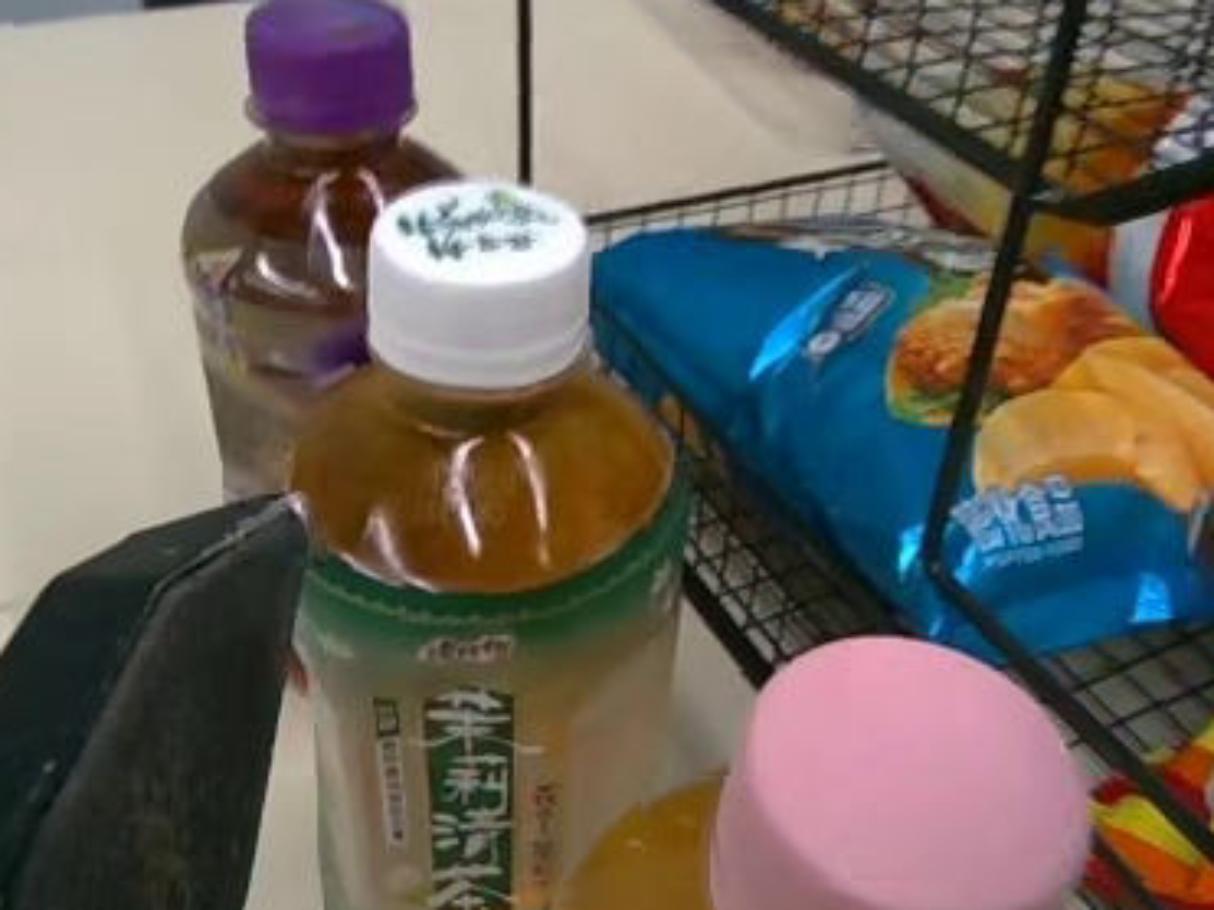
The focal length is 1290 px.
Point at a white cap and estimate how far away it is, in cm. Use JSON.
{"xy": [479, 279], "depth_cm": 16.1}
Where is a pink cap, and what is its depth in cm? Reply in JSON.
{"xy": [908, 810], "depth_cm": 10.3}
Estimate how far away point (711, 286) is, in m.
0.316
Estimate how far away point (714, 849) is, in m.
0.110
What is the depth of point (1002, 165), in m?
0.182
